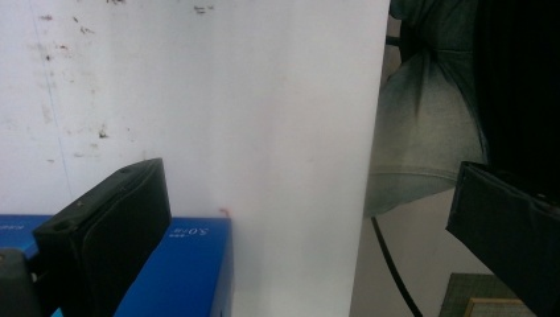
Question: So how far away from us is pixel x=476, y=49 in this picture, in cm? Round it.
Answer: Its depth is about 35 centimeters.

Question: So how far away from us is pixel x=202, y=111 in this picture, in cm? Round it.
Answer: Its depth is about 26 centimeters.

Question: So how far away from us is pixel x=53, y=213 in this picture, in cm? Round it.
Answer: Its depth is about 29 centimeters.

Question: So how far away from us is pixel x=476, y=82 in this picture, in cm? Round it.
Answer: Its depth is about 36 centimeters.

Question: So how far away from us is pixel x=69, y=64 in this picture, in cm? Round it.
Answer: Its depth is about 25 centimeters.

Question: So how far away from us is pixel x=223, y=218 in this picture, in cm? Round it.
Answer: Its depth is about 29 centimeters.

